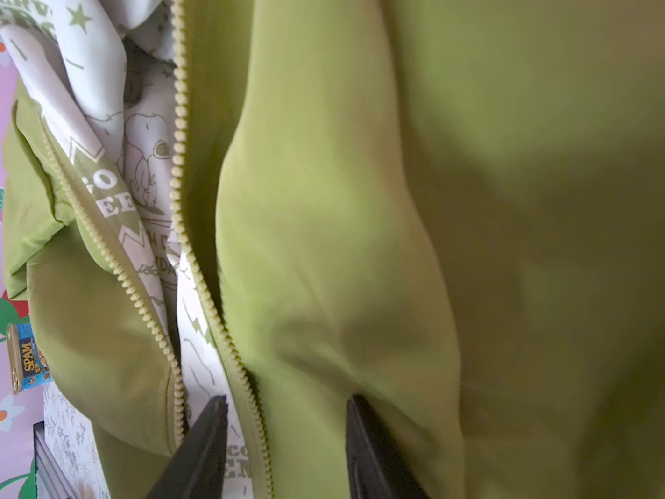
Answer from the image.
Question: Judge whether the Spam tin located at (x=28, y=358) lies more than 30 cm away from the camera.
(A) Yes
(B) No
Answer: A

Question: Measure how far the Spam tin located at (x=28, y=358) and the spot at pixel (x=95, y=154) are from each other.
(A) 24 cm
(B) 51 cm
(C) 107 cm
(D) 227 cm
Answer: B

Question: Between the spot at pixel (x=73, y=151) and the spot at pixel (x=45, y=34), what's the distance?
(A) 7 cm
(B) 5 cm
(C) 4 cm
Answer: B

Question: depth from camera for the spot at pixel (x=45, y=34)
(A) 27 cm
(B) 12 cm
Answer: B

Question: Give me the range from the camera to the spot at pixel (x=73, y=151).
(A) 13 cm
(B) 20 cm
Answer: A

Question: Which sits closer to the camera, the spot at pixel (x=402, y=416) or the spot at pixel (x=95, y=154), in this frame?
(A) the spot at pixel (x=95, y=154)
(B) the spot at pixel (x=402, y=416)
Answer: B

